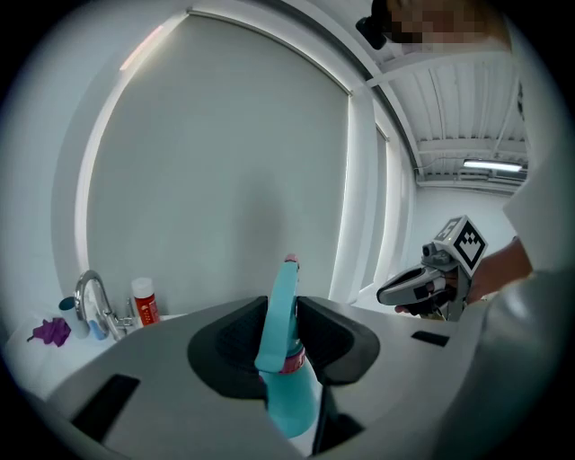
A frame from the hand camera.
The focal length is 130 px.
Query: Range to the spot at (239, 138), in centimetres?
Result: 53.7 cm
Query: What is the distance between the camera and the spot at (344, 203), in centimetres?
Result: 103.7 cm
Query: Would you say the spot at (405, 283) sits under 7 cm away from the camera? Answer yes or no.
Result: no
